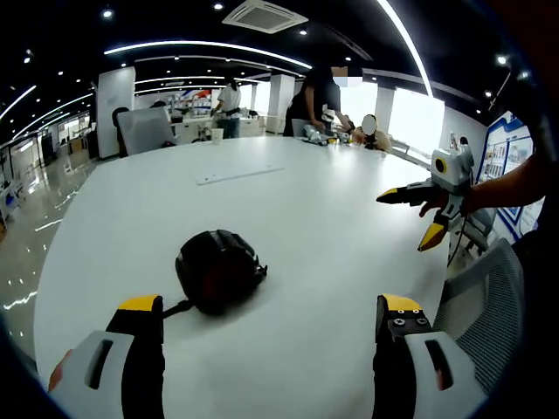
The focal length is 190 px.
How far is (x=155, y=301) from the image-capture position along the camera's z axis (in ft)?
0.274

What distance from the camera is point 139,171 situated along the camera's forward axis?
1.762 ft

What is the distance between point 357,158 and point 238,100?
2263mm

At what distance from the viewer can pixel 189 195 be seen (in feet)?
1.350

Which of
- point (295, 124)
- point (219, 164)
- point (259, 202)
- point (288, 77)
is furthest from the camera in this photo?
point (288, 77)

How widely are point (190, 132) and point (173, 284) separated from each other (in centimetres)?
301.5

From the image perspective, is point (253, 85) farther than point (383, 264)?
Yes

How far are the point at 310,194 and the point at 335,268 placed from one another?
0.259 metres

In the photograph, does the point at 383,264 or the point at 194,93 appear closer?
the point at 383,264

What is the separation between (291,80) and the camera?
5.185 m

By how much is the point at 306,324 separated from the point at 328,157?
34.18 inches

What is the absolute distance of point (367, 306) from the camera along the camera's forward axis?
206mm

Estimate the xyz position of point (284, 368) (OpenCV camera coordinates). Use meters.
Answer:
(0.009, 0.160, 0.140)

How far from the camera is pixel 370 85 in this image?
13.776 feet

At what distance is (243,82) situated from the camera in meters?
5.331

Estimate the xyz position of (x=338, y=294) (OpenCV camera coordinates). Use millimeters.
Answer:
(86, 111, 224)

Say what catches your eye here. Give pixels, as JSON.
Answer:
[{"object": "window", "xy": [418, 119]}]

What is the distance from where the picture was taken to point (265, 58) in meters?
3.784
